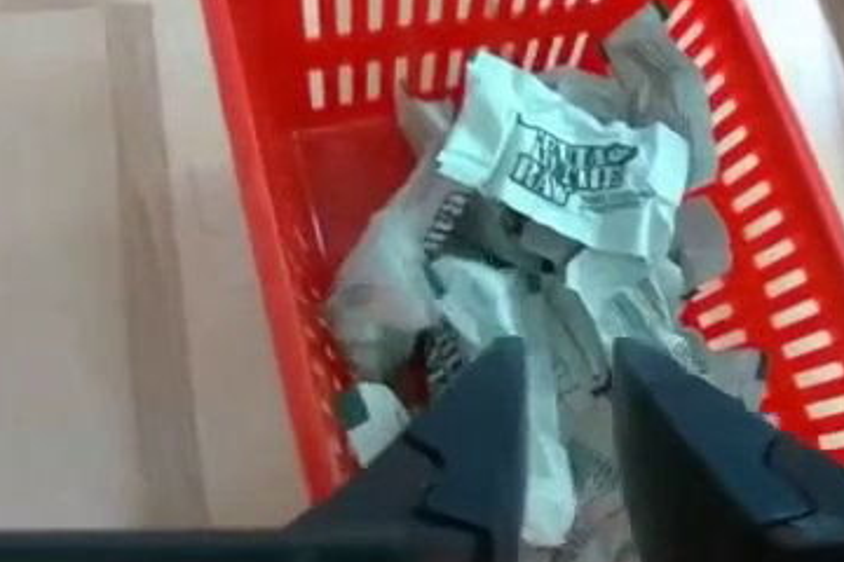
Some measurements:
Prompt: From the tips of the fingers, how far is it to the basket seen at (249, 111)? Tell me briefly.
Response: Estimated at 78 mm.

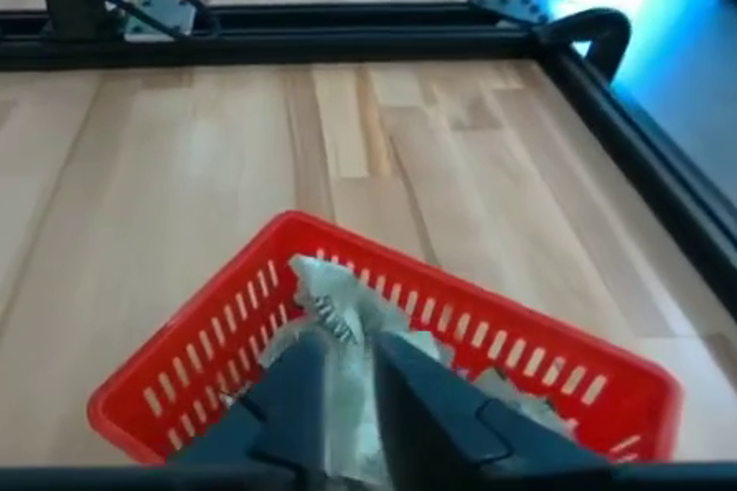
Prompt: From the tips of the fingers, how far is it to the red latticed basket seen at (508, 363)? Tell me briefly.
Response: Estimated at 126 mm.

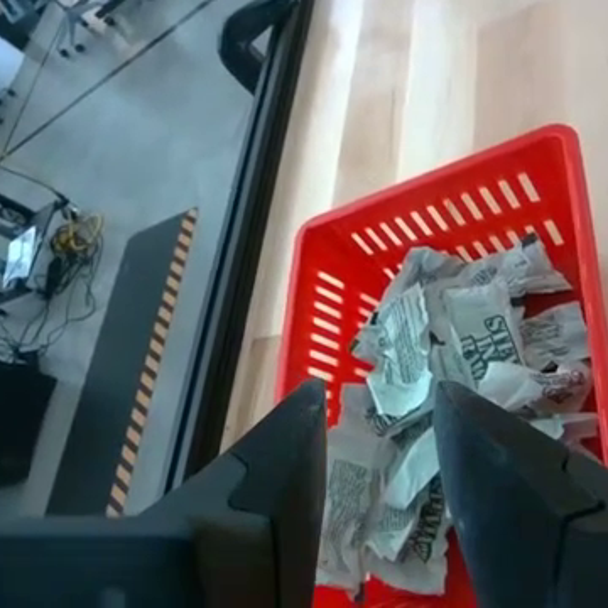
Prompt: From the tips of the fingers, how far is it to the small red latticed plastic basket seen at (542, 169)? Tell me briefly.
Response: Estimated at 113 mm.

